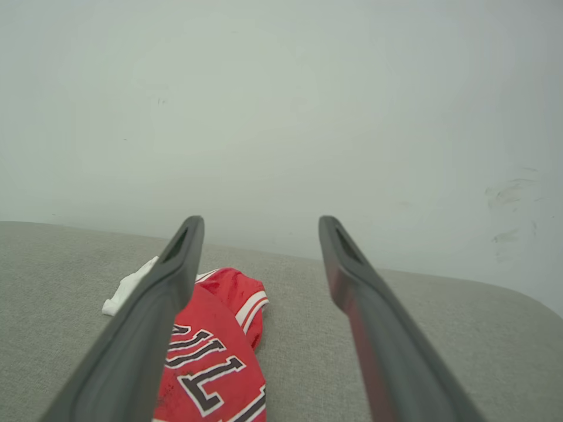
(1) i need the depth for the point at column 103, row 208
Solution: Around 71.7 cm.
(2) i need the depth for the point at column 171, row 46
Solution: Around 57.2 cm.
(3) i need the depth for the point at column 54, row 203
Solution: Around 73.6 cm.
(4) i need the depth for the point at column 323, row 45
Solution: Around 54.1 cm.
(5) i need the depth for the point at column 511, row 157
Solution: Around 56.9 cm.
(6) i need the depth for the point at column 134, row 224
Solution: Around 71.8 cm.
